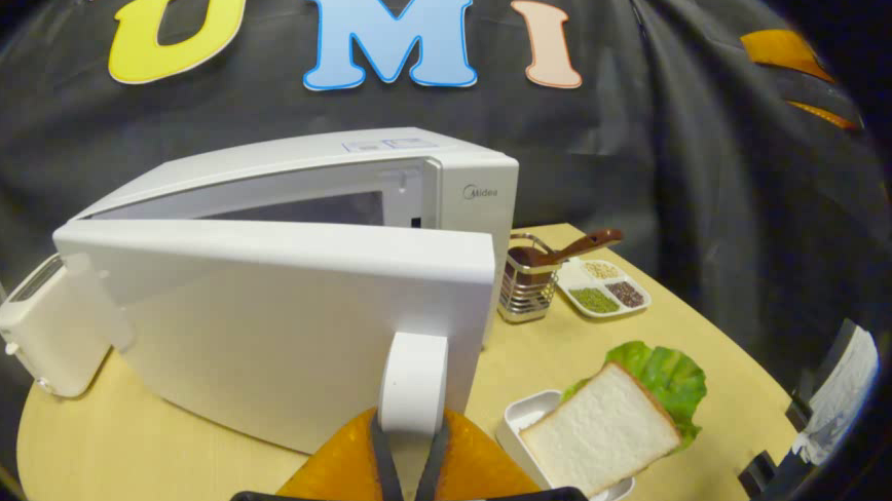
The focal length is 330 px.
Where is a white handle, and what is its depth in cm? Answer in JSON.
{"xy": [413, 383], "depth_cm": 11.9}
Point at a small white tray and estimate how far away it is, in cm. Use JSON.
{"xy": [522, 411], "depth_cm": 29.8}
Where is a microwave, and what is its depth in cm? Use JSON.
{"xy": [386, 175], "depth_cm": 27.0}
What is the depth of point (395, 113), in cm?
59.2
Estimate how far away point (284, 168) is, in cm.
24.3
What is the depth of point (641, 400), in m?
0.198
